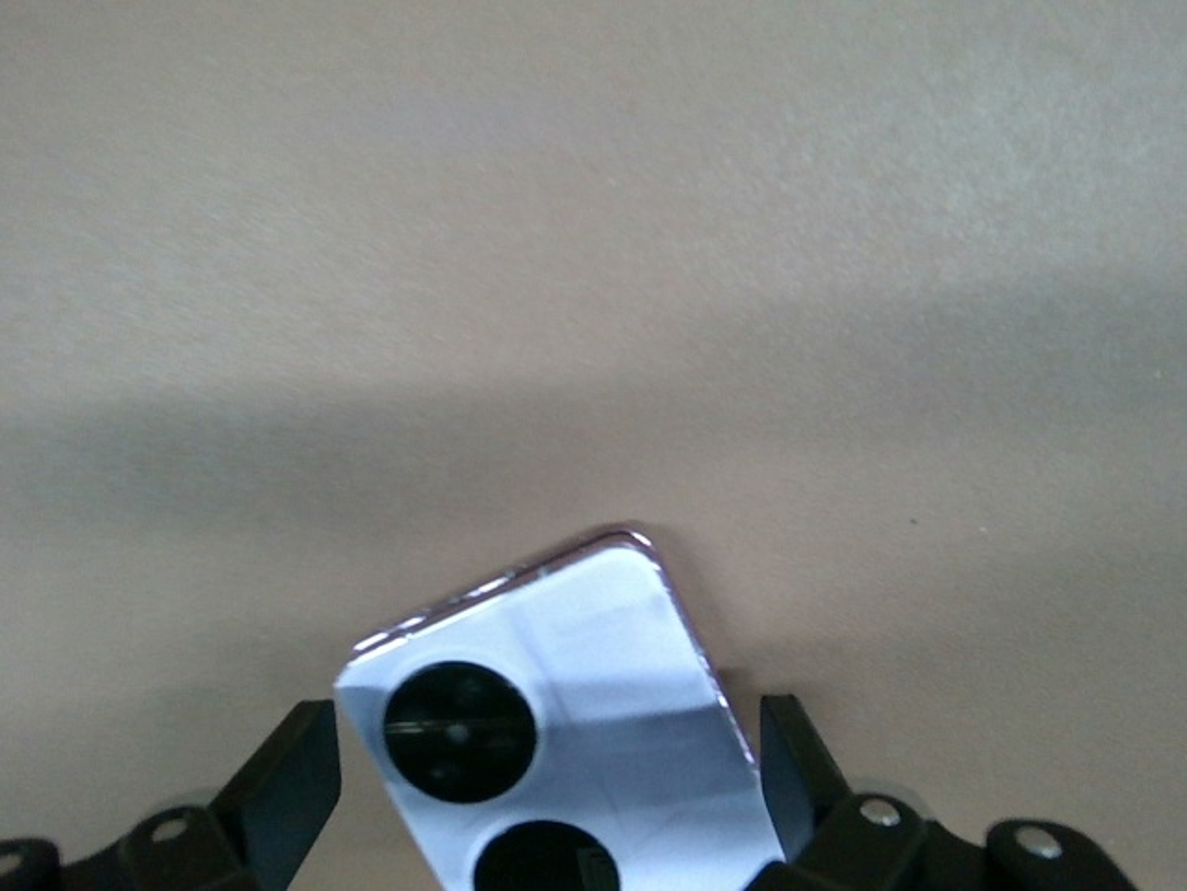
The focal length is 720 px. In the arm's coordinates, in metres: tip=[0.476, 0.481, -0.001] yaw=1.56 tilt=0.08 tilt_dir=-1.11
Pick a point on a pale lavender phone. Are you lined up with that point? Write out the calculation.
Pale lavender phone: pixel (594, 678)
Going straight down, the gripper lands at: (550, 709)
Gap right in the image ≈ 0.011 m
Gap up in the image ≈ 0.016 m
Image right, in the arm's axes = (cos(yaw), sin(yaw)) = (cos(1.56), sin(1.56)) = (0.011, 1.000)
Image up, in the arm's axes = (-sin(yaw), cos(yaw)) = (-1.000, 0.011)
Move = gap right × image right + gap up × image up = 0.011 × (0.011, 1.000) + 0.016 × (-1.000, 0.011) = (-0.016, 0.011) m
Target = tip + move = (0.476, 0.481) + (-0.016, 0.011) = (0.460, 0.492) m
Length of the move = √((-0.016)² + 0.011²) = 0.019 m
Lined up (within 0.02 m)? 0.019 < 0.02, so yes
